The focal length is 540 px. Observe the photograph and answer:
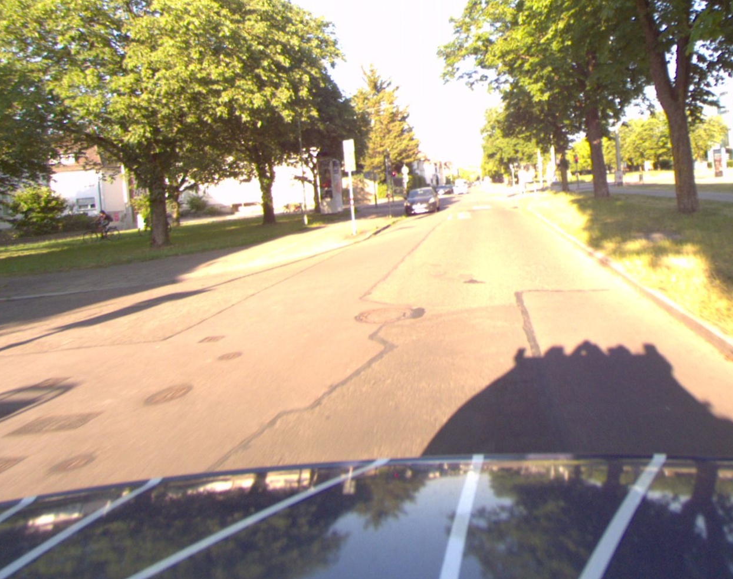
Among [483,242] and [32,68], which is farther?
[32,68]

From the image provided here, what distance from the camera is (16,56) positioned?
16383 mm

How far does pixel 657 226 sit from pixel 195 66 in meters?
12.8

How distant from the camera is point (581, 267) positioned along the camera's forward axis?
30.6ft

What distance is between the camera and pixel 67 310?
11.0 meters

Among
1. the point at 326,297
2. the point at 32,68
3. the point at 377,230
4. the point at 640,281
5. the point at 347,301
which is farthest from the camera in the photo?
the point at 377,230

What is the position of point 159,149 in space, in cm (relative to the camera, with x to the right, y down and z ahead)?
(-680, -489, 1968)

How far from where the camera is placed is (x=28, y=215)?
42.4 meters

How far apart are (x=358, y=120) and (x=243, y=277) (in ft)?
65.6

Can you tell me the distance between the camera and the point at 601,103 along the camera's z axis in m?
20.7

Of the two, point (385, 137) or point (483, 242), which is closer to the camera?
point (483, 242)

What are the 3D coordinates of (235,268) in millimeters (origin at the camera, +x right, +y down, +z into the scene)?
(-3033, -612, 14430)

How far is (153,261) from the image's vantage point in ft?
54.8

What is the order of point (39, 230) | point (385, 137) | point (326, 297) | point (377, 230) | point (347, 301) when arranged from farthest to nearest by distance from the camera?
point (385, 137), point (39, 230), point (377, 230), point (326, 297), point (347, 301)

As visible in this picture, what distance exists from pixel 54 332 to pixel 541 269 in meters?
7.46

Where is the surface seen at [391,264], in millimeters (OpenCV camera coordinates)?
(615, -521, 11334)

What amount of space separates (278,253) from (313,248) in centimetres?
105

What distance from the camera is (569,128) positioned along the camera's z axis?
30565mm

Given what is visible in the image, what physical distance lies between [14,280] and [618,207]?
17.6 m

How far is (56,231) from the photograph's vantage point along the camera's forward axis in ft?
141

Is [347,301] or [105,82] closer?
[347,301]

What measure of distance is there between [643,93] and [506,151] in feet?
153

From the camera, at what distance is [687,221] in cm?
1160
